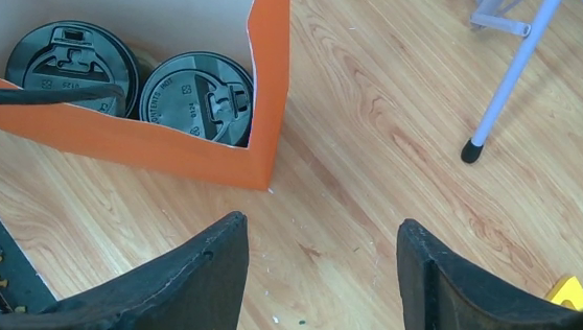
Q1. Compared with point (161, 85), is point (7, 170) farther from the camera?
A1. Yes.

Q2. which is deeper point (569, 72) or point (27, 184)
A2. Point (569, 72).

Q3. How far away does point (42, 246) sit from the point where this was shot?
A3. 17.1 inches.

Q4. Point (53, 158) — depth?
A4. 18.1 inches.

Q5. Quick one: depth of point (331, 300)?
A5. 17.0 inches.

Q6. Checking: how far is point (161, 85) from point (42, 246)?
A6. 7.8 inches.

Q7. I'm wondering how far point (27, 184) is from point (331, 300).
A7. 12.2 inches.

